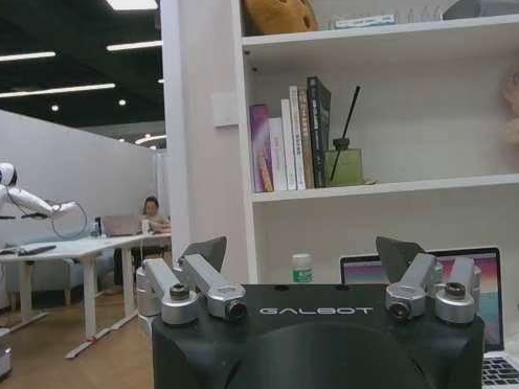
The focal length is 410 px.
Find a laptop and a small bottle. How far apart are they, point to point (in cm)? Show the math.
Laptop: pixel (116, 226), depth: about 466.5 cm
Small bottle: pixel (302, 264), depth: about 87.6 cm
Offset across the image: about 200.6 cm
Depth offset = 466.5 - 87.6 = 378.9 cm
Straight-line distance = sqrt(offset across the image^2 + depth offset^2) = sqrt(200.6^2 + 378.9^2) = 428.7 cm
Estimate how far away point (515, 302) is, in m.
1.050
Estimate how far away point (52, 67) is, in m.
6.549
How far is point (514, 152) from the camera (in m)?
1.083
